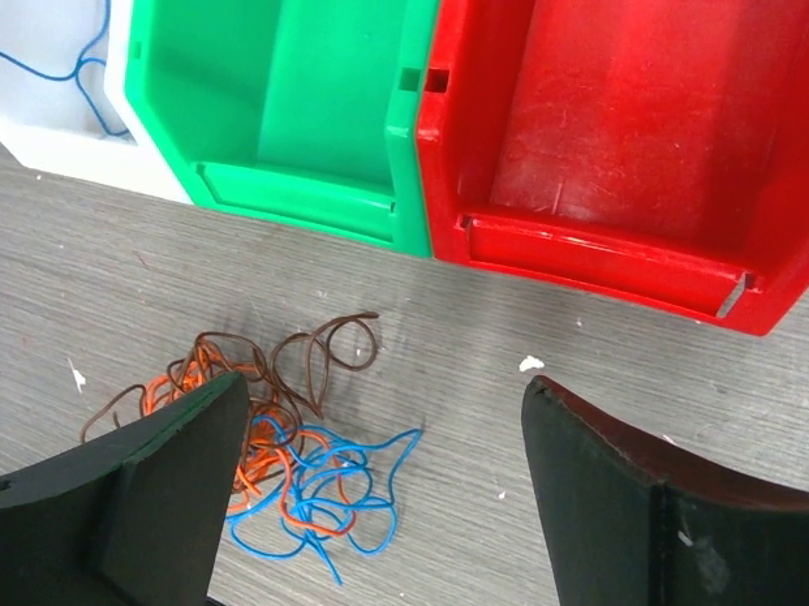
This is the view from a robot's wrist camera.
Suppose the image is mirrored so that its left and right trade places. Is the green bin at column 274, row 84 then on the left or right side? Format: JSON
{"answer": "right"}
Sorting detections by x ascending, would the red bin at column 661, row 137 come before or after an object sitting exactly at the image centre? Format: JSON
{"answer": "after"}
